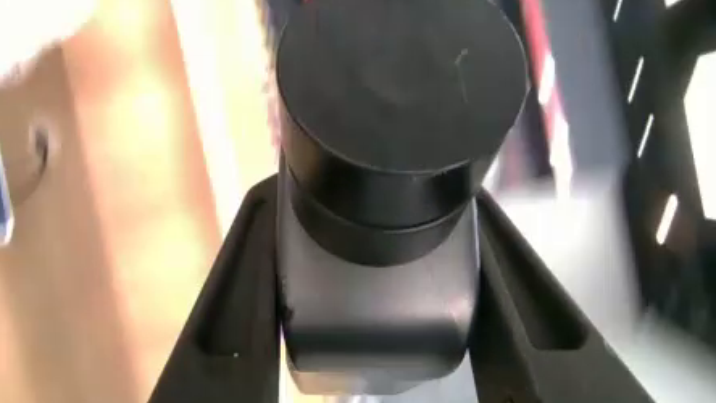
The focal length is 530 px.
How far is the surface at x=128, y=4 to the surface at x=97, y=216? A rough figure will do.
182 mm

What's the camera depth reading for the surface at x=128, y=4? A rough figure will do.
436 mm

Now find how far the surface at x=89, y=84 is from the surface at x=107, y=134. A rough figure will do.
46 mm

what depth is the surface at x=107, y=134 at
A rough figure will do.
429 mm

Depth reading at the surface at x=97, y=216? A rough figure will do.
421 mm

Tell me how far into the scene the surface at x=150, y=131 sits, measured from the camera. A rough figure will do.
432 mm

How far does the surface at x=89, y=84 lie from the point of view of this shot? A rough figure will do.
431 mm

